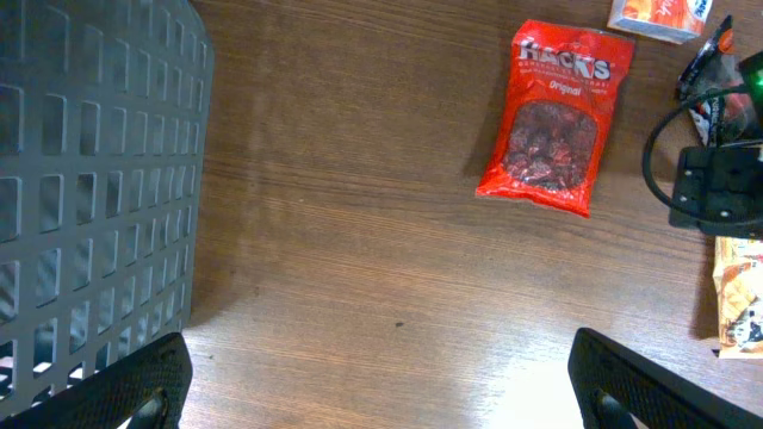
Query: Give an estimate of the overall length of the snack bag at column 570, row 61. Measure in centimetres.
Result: 15.9 centimeters
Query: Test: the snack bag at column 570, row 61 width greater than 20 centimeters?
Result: nope
